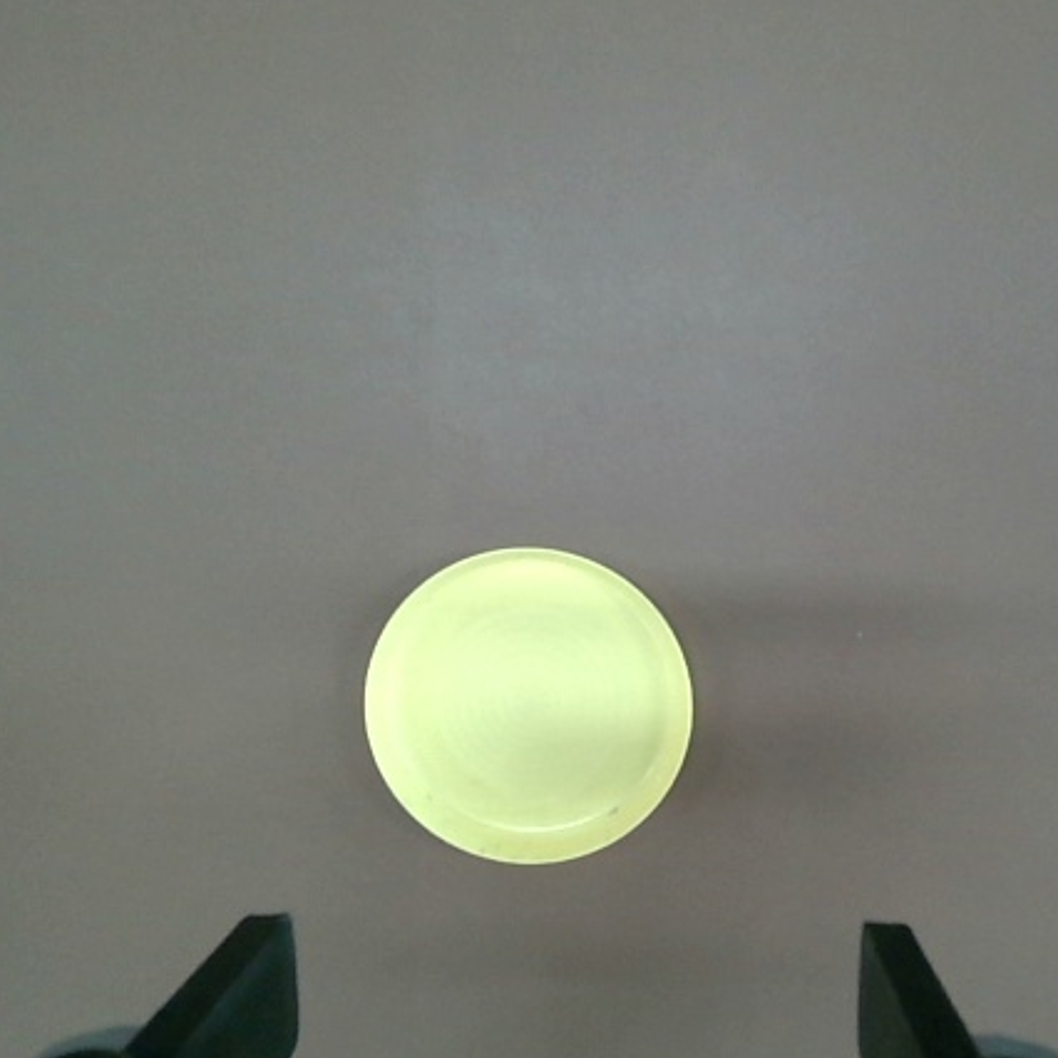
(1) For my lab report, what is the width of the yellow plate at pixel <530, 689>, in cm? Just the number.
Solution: 18.6
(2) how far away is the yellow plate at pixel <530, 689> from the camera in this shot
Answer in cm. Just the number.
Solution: 56.0
